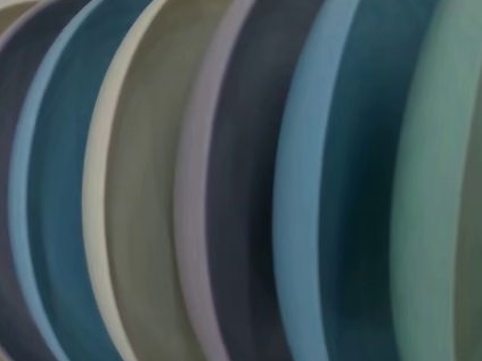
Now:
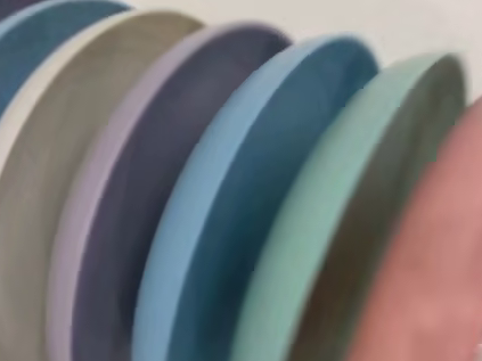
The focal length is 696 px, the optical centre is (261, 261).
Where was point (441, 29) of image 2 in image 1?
out of view
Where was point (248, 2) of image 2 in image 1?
out of view
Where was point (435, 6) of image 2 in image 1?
out of view
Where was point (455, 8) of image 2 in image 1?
out of view
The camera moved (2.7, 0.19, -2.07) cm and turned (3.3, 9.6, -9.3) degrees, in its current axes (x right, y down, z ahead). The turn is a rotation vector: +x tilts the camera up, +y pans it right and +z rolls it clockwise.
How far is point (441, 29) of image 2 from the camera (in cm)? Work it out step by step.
Same point in image 1: out of view, so can't triangulate
Estimated depth: about 37.0 cm
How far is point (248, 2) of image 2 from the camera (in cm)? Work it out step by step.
Same point in image 1: out of view, so can't triangulate
Estimated depth: about 40.5 cm
